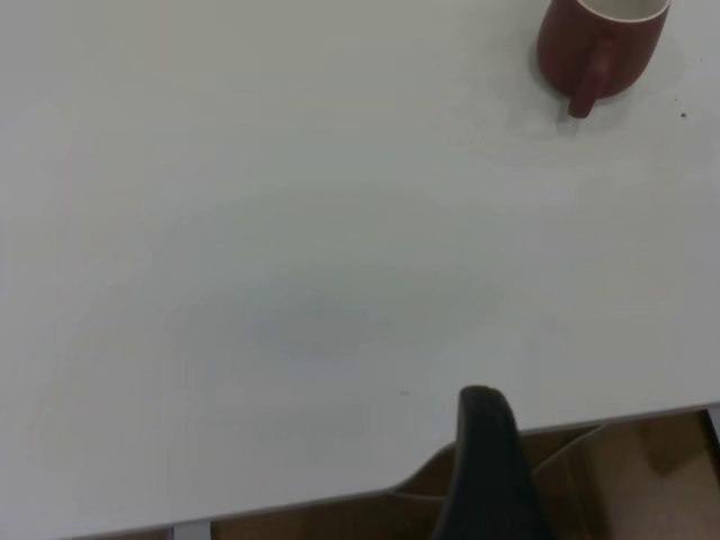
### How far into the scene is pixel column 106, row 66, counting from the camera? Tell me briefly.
Depth: 0.582 m.

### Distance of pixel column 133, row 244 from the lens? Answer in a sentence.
I'd estimate 0.511 m.

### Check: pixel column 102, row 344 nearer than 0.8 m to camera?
Yes

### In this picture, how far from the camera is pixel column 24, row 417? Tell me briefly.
0.455 m from the camera.

